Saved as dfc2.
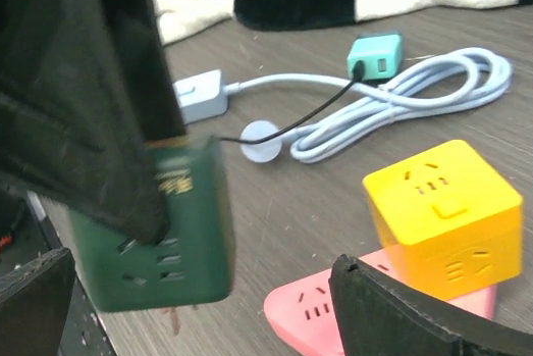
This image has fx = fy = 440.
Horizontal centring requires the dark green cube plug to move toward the right.
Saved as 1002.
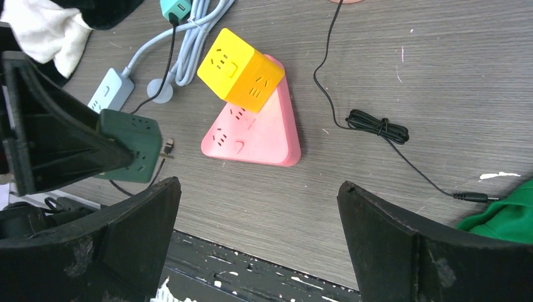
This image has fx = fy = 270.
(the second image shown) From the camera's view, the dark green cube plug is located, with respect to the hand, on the left.
